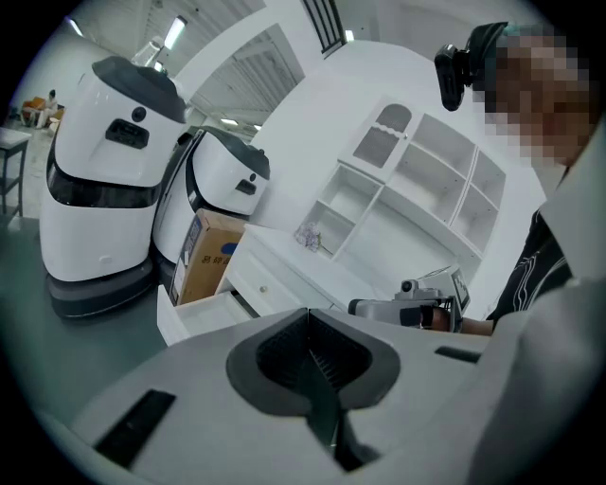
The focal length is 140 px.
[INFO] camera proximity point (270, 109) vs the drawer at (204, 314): the drawer at (204, 314)
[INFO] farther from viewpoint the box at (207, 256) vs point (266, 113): point (266, 113)
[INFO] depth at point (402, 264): 81.4 centimeters
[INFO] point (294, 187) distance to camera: 110.5 centimeters
